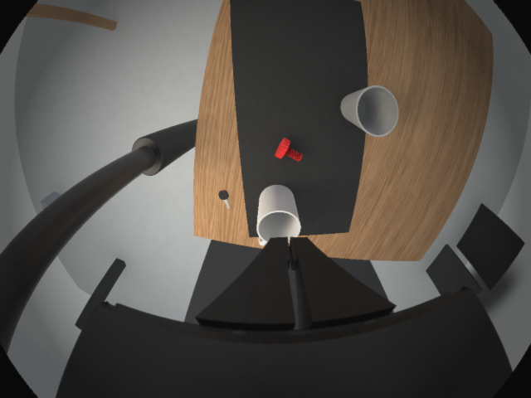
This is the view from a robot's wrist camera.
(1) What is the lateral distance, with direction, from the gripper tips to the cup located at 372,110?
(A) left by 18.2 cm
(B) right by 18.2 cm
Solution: B
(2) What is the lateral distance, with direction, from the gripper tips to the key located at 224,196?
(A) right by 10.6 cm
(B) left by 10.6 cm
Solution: B
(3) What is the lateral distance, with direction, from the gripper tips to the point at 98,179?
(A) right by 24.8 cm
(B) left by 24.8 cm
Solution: B
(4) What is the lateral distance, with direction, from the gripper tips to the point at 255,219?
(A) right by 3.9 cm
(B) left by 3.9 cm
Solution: B
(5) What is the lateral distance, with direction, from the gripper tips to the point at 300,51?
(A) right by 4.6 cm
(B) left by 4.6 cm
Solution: A
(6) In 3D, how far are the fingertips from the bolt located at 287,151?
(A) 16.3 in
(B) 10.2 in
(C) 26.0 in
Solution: B
